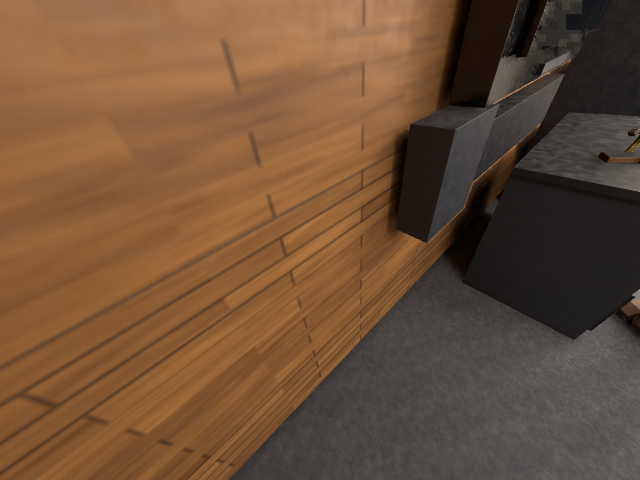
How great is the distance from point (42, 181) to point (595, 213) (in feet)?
5.87

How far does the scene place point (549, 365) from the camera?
1.29 metres

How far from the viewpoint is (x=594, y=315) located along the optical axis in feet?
4.06

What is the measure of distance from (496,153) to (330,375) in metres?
1.51

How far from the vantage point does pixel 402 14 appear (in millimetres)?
587

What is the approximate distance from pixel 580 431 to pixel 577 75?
7.535 feet

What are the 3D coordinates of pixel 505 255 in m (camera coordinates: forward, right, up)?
(1.431, 1.164, -0.097)

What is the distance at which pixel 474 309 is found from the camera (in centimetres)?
159.7

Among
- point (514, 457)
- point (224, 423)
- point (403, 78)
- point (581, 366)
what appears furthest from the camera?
point (581, 366)

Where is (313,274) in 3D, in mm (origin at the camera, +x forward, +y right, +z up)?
(822, -23, -124)

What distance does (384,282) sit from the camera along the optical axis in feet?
4.43

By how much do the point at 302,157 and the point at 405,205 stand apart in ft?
1.62

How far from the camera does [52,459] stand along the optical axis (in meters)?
0.48

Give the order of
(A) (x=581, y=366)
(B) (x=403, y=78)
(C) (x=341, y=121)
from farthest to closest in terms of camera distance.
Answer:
1. (A) (x=581, y=366)
2. (B) (x=403, y=78)
3. (C) (x=341, y=121)

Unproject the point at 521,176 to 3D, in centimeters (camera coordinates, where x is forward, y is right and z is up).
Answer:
(115.8, 102.4, 32.3)

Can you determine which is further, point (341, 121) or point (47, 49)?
point (341, 121)

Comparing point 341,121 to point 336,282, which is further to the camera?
point 336,282

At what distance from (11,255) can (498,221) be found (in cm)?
182.9

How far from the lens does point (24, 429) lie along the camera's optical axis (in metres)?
0.42

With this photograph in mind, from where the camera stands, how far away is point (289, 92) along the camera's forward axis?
1.565ft

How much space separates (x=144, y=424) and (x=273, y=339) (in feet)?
1.29

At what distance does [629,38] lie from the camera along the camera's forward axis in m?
1.46

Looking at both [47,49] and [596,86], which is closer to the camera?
[47,49]
